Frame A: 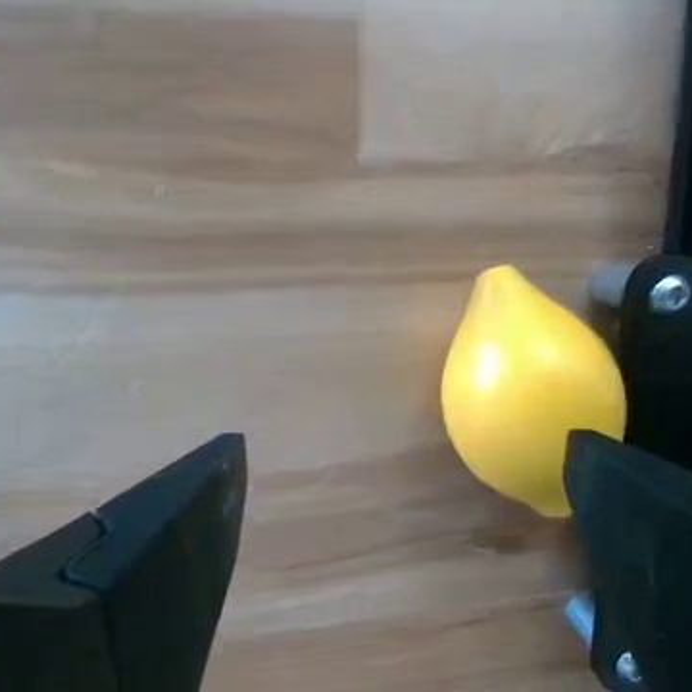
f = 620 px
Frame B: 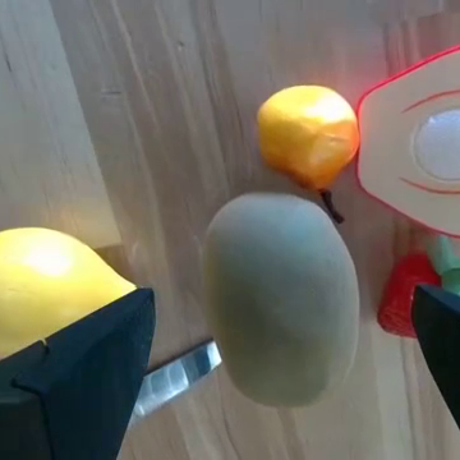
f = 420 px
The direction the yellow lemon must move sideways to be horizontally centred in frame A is left.
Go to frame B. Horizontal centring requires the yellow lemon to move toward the right.
